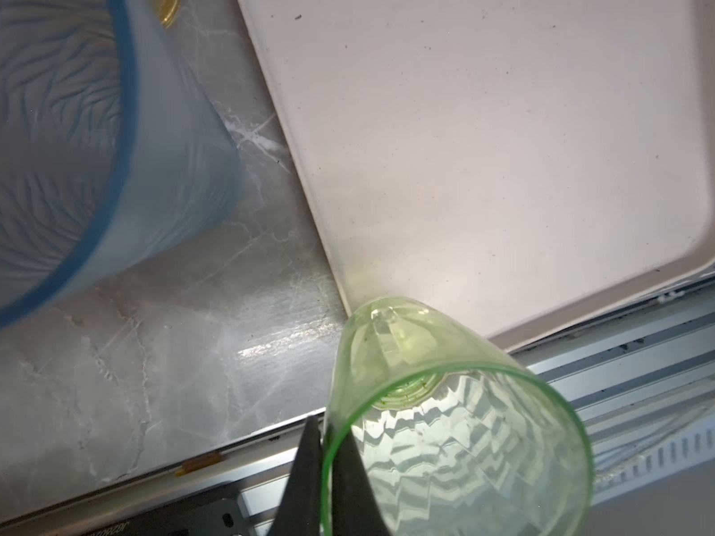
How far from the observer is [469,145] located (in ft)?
0.64

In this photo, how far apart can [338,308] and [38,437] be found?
211mm

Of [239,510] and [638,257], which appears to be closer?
[239,510]

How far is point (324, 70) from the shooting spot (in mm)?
170

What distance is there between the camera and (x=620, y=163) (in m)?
0.22

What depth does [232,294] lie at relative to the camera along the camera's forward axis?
0.609 feet

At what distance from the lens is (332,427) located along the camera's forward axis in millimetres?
87

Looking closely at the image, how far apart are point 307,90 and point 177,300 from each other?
143 millimetres

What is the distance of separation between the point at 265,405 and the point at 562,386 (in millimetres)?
222

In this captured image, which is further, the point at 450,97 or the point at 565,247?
the point at 565,247

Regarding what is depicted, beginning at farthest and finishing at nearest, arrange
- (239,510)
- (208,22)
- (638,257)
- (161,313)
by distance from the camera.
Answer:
1. (638,257)
2. (239,510)
3. (161,313)
4. (208,22)

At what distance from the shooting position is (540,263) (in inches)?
8.58

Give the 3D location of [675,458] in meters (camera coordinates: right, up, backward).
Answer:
(0.257, -0.145, -0.276)

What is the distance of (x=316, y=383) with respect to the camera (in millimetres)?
207

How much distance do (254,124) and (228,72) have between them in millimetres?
29

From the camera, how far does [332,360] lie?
0.20 meters

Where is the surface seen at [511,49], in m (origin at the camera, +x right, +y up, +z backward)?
(0.091, 0.123, -0.189)
